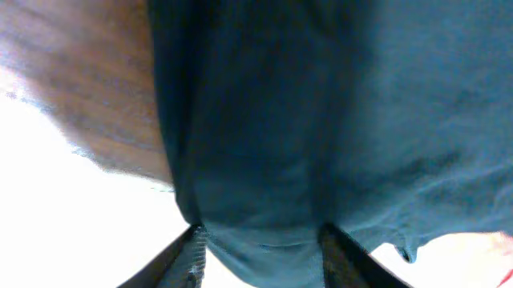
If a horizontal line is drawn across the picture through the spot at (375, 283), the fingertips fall above it.
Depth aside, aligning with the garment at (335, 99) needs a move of 0.032 m right and 0.042 m up.
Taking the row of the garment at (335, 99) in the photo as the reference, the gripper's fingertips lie below it.
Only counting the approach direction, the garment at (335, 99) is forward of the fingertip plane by 0.033 m.
